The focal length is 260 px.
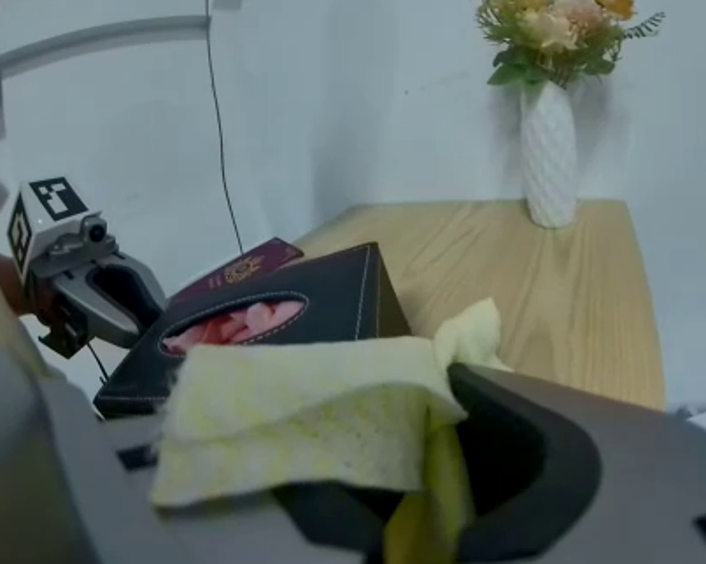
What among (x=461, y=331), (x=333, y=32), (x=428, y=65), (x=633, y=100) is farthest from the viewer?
(x=333, y=32)

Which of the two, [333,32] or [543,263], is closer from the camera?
[543,263]

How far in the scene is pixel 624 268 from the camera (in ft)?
0.56

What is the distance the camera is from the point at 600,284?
0.18 meters

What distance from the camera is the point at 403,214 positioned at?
1.665 ft

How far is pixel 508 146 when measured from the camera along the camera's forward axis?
346 mm

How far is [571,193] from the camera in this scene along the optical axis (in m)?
0.24

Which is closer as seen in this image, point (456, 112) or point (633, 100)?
point (633, 100)

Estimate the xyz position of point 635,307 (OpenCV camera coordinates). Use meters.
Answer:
(0.225, 0.033, 0.139)

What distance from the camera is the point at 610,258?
7.47 inches

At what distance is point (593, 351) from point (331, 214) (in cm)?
73.8

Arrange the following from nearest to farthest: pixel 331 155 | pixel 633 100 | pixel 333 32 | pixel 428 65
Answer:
pixel 633 100, pixel 428 65, pixel 333 32, pixel 331 155

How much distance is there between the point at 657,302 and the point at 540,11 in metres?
0.51

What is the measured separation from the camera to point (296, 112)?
2.221 ft

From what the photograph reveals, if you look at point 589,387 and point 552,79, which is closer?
point 589,387

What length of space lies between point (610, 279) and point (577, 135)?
0.822 ft

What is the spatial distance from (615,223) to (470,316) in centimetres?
30.2

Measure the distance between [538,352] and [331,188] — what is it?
0.68 metres

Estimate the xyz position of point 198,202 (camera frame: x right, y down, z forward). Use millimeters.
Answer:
(-506, -233, 829)

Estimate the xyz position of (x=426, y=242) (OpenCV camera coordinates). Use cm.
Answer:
(10.7, -5.7, 37.7)

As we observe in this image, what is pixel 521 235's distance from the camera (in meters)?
0.29

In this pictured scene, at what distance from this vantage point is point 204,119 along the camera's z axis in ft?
2.50

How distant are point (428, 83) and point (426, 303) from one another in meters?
0.41
